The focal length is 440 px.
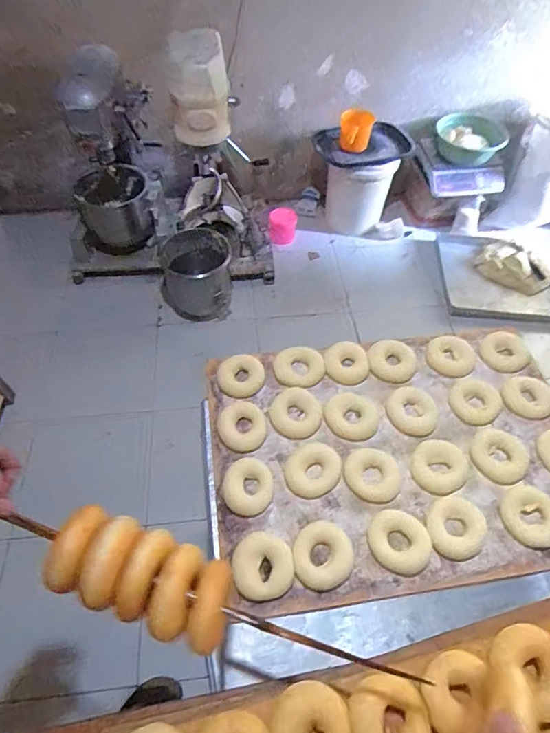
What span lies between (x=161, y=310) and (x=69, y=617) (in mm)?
1092

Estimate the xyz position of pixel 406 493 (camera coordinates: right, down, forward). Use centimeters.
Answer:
(20.1, 19.4, 67.7)

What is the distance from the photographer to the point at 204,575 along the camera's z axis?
18.42 inches

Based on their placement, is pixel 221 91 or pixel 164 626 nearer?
pixel 164 626

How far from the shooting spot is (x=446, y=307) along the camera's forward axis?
1922 millimetres

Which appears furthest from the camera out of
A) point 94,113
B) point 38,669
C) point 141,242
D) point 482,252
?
point 482,252

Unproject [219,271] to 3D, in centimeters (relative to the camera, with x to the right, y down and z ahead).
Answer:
(-19.8, -34.0, 158.7)

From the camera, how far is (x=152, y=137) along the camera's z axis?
1.729 metres

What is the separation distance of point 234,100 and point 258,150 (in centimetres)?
88.0

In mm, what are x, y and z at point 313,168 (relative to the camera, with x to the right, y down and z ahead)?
(175, -905, 2033)

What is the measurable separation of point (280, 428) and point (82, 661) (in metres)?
0.989

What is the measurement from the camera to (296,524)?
64.3 centimetres

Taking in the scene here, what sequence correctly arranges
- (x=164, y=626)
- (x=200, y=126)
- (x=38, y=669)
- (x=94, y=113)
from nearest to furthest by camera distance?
1. (x=164, y=626)
2. (x=38, y=669)
3. (x=94, y=113)
4. (x=200, y=126)

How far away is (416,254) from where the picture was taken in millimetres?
2089

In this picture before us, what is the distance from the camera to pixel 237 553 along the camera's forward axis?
2.020 ft

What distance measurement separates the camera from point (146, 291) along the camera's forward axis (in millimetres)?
1837

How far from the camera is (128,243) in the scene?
6.022 ft

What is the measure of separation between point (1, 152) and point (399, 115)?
178.2 cm

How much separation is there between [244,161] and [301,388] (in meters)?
1.391

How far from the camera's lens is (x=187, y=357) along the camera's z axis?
1.685 meters

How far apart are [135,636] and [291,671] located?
2.846ft

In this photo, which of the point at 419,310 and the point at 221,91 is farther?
the point at 419,310
